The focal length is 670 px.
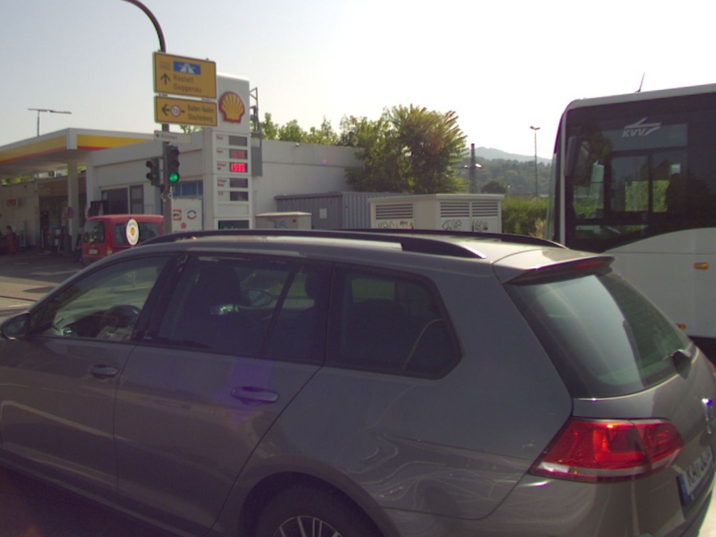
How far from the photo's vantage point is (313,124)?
89.1 ft

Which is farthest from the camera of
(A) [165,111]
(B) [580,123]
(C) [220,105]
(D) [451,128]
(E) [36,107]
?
(E) [36,107]

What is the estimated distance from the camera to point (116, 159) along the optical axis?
2498 centimetres

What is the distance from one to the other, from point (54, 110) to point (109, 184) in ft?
90.2

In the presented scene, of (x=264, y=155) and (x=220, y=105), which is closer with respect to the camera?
(x=220, y=105)

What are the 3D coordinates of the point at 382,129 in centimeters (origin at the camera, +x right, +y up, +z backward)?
(92, 529, -2617)

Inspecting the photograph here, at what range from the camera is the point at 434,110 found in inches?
939

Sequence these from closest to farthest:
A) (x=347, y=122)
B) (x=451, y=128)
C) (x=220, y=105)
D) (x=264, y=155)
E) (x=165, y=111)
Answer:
1. (x=165, y=111)
2. (x=220, y=105)
3. (x=264, y=155)
4. (x=451, y=128)
5. (x=347, y=122)

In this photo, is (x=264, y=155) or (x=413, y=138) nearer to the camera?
(x=264, y=155)

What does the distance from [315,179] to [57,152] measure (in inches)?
498

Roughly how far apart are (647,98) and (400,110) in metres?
17.4

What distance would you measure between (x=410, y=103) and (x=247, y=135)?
982cm

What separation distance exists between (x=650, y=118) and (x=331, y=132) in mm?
21796

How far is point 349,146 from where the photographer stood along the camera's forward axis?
25.9 meters

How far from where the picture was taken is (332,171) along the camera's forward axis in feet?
83.2

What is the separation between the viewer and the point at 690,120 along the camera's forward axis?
25.8 ft

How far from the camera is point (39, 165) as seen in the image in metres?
34.5

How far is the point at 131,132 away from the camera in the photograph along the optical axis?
27.6 meters

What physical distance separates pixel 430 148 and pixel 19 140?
18766mm

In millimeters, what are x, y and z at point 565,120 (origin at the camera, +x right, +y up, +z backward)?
(2461, 1744, -8331)

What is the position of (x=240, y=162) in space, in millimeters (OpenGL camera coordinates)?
(-2912, 2521, -16079)

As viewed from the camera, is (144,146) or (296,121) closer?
(144,146)

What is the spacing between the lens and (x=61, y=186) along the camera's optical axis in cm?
3341
